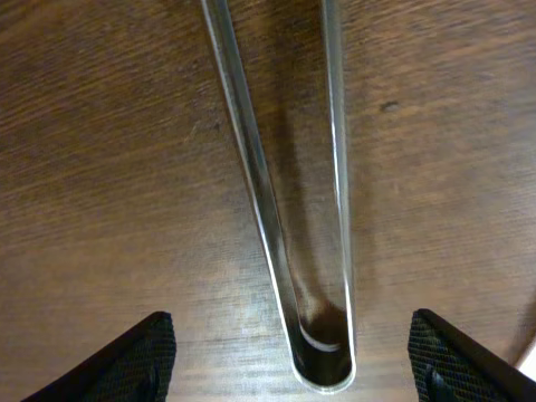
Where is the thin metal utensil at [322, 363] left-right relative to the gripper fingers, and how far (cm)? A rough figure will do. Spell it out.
One centimetre to the right.
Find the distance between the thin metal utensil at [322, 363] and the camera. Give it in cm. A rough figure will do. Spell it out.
Fourteen centimetres.
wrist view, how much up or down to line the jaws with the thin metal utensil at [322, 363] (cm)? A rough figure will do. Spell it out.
Five centimetres down.
